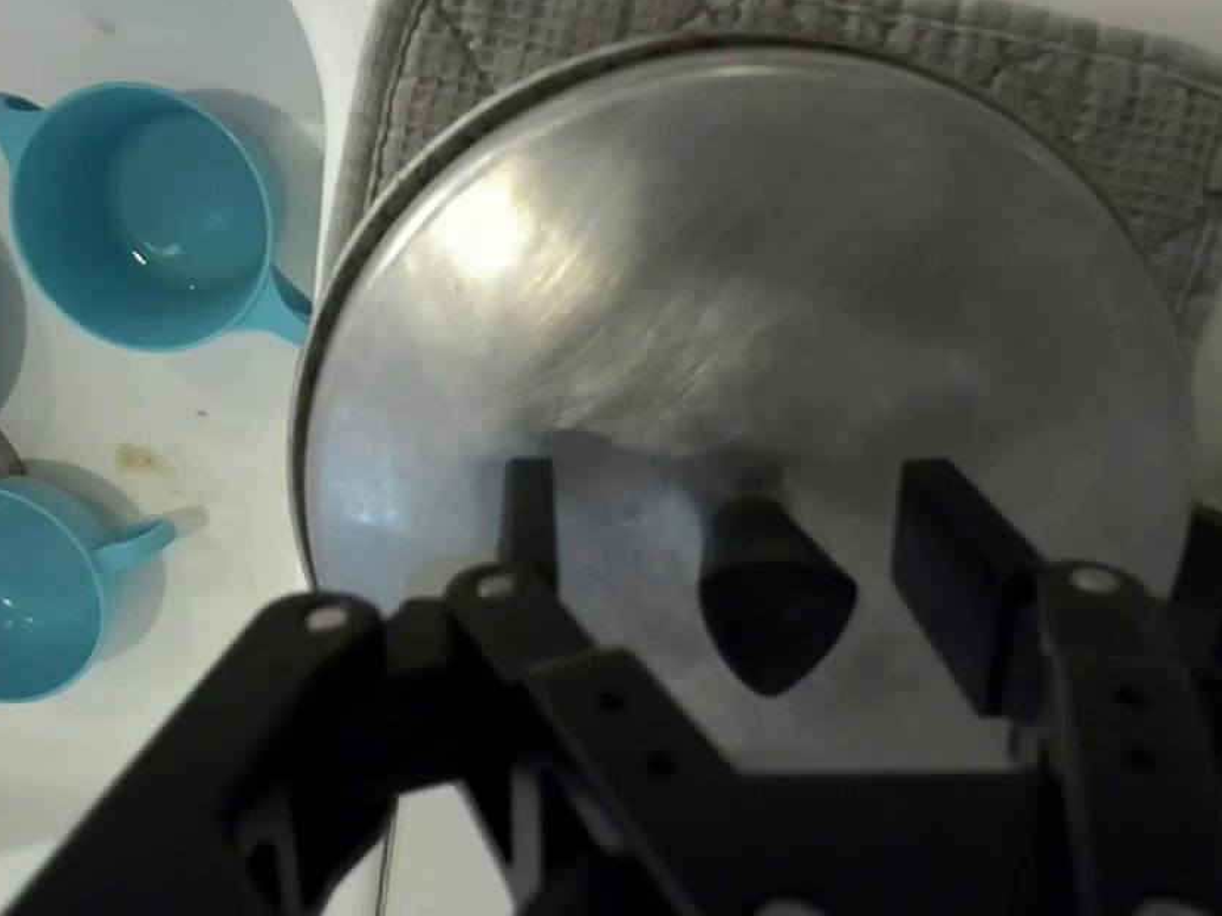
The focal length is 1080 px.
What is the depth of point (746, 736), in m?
0.189
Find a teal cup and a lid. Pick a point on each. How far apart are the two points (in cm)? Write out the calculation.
Teal cup: pixel (145, 179), depth ≈ 43.1 cm
Lid: pixel (755, 282), depth ≈ 17.4 cm
Difference across the image ≈ 20.1 cm
Depth difference = 43.1 - 17.4 = 25.7 cm
Total distance = √(difference across the image² + depth difference²) = √(20.1² + 25.7²) = 32.6 cm
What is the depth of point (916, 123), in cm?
17.0
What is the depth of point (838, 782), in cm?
9.5
